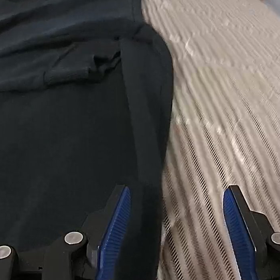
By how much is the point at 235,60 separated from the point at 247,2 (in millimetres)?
223

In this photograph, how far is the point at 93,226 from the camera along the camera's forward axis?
0.280ft

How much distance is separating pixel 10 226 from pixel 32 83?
14.4 centimetres

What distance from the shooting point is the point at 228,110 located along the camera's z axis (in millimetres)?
214

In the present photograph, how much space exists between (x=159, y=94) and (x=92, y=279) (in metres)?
0.179

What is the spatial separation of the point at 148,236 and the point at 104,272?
0.081 meters

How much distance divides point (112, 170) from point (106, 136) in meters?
0.031

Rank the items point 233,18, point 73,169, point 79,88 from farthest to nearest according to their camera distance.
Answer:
point 233,18
point 79,88
point 73,169

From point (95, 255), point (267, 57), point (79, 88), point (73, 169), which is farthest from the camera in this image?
point (267, 57)

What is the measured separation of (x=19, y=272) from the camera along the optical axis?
0.066m

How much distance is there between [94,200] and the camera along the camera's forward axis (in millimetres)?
165

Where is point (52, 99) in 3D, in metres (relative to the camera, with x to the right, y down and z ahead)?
(-0.083, -0.037, 0.222)

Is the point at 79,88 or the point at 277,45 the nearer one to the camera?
the point at 79,88

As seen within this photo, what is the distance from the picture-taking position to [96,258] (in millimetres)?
71

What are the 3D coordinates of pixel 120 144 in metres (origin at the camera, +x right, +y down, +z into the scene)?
(-0.015, 0.003, 0.191)

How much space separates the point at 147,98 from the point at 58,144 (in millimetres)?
85

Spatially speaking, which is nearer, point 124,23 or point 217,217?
point 217,217

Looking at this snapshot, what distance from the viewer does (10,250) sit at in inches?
2.81

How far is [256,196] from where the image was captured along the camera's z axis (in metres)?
0.161

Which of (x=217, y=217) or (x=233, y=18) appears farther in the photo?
(x=233, y=18)

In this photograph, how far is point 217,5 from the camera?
368 millimetres

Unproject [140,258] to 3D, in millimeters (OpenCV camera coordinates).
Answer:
(-1, 72, 139)

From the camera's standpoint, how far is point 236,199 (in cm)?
9.8
